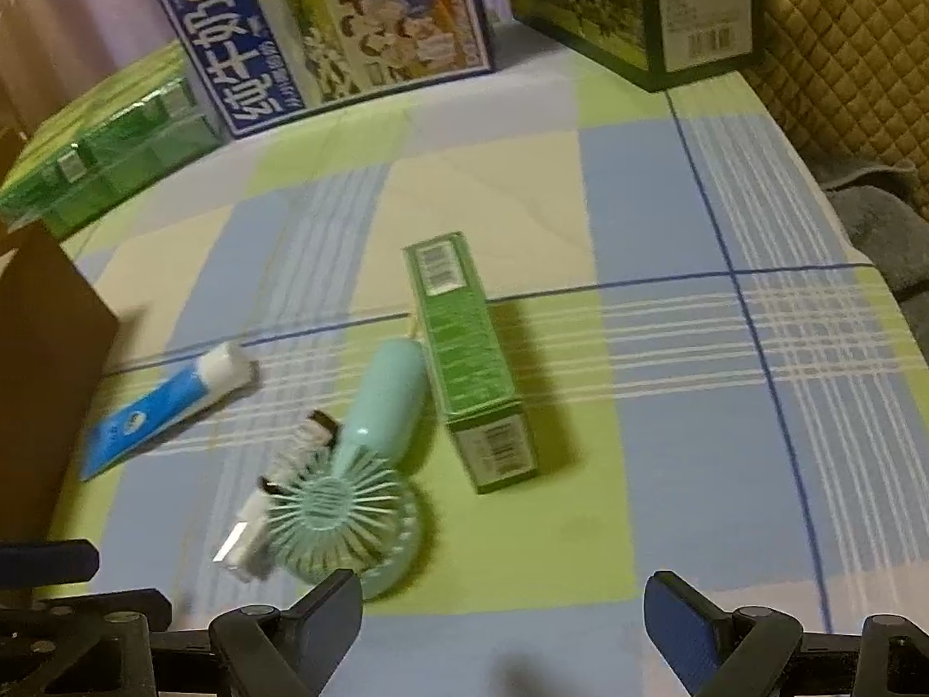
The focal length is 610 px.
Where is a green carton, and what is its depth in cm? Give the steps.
Location: (471, 360)
Opposite edges: (429, 375), (503, 350)
Apparent span = √((503 − 429)² + (375 − 350)²) = 78 px
Real span ≈ 3.1 cm
Distance = focal length × real span / apparent span = 610 × 3.1 / 78 = 24.2 cm
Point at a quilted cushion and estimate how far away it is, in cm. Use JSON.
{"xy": [878, 19], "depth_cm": 46.8}
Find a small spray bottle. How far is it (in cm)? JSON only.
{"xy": [247, 528], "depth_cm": 26.1}
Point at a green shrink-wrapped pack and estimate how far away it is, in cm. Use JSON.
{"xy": [104, 142], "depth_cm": 46.9}
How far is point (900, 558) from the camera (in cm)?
21.1
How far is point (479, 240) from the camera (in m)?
0.366
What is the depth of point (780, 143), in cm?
36.9
